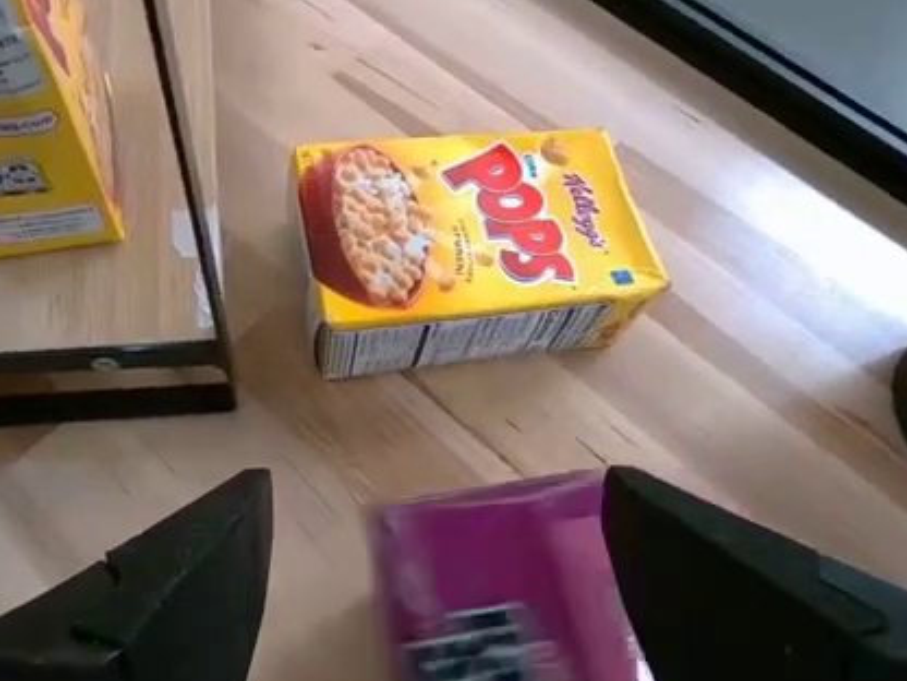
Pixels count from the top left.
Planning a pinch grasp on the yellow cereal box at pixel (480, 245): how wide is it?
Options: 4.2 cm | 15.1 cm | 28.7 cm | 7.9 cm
7.9 cm
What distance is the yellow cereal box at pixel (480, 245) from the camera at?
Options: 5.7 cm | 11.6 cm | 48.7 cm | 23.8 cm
23.8 cm
